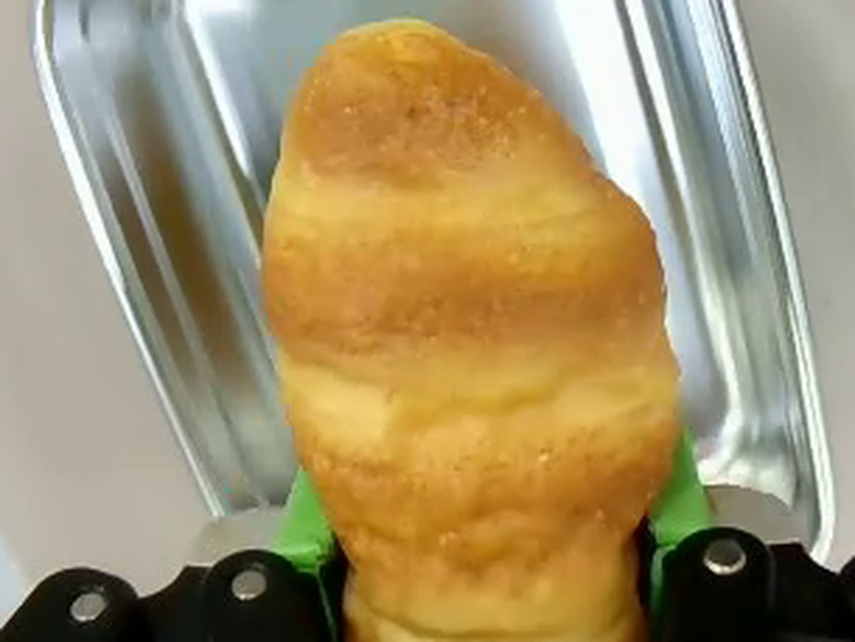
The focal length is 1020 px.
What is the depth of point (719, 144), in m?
0.197
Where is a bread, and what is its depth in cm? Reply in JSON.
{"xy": [469, 323], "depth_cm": 10.6}
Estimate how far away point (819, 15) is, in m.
0.220
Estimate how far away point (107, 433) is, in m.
0.267
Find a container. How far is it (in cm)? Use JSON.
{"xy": [609, 7], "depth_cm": 21.7}
